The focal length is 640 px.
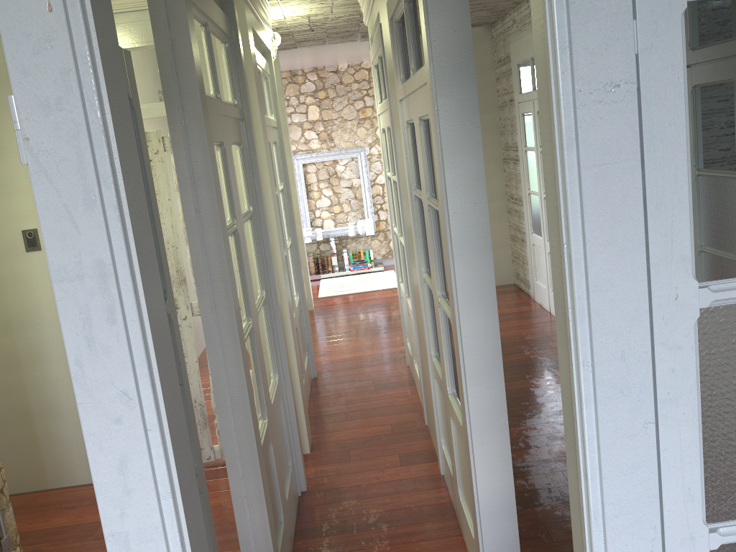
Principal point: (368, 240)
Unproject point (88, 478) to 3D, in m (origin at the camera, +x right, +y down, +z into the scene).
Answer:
(-1.76, 1.49, 4.00)

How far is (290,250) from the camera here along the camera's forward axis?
5.05m

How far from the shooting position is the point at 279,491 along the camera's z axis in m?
2.92

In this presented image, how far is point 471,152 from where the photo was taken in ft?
7.07

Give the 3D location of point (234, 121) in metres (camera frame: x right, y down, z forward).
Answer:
(-0.63, -0.56, 2.99)

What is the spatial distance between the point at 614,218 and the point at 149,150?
3.26m

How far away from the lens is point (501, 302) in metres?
6.86

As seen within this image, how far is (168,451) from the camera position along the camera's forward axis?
104cm

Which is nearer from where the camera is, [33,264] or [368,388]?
[33,264]

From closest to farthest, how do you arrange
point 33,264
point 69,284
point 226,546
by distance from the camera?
point 69,284
point 226,546
point 33,264

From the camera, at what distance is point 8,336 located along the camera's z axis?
12.6 feet

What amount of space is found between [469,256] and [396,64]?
1.42 metres

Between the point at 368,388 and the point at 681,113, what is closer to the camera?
the point at 681,113

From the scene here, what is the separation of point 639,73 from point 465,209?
4.04 feet

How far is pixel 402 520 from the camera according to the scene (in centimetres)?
322

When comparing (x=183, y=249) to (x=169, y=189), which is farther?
(x=183, y=249)

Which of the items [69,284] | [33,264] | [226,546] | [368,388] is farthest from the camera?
[368,388]

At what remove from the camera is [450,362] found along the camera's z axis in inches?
113

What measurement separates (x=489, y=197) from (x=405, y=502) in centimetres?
465

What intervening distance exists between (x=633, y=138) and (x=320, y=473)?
129 inches

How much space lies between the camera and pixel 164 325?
108cm

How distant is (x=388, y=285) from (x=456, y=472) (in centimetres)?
529

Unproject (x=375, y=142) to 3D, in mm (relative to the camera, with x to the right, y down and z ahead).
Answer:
(110, -1428, 9296)
